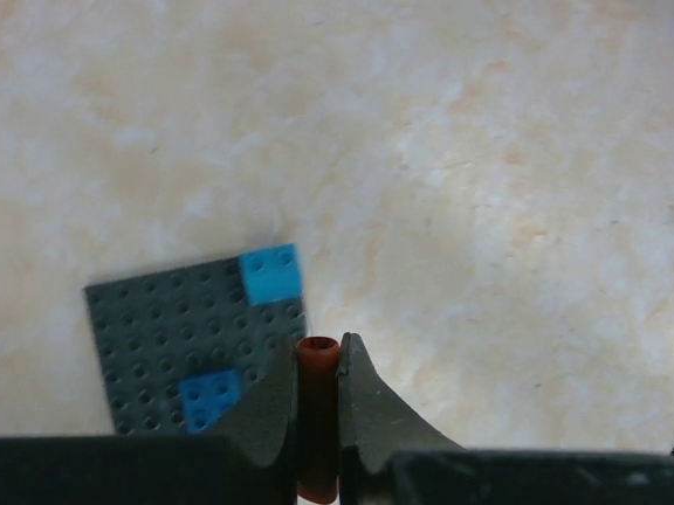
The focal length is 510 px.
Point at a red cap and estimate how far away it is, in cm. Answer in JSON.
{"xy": [318, 399], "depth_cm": 12.2}
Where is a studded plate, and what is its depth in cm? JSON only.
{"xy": [172, 339], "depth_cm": 30.3}
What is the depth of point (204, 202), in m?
0.314
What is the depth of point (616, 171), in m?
0.338
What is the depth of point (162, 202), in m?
0.312
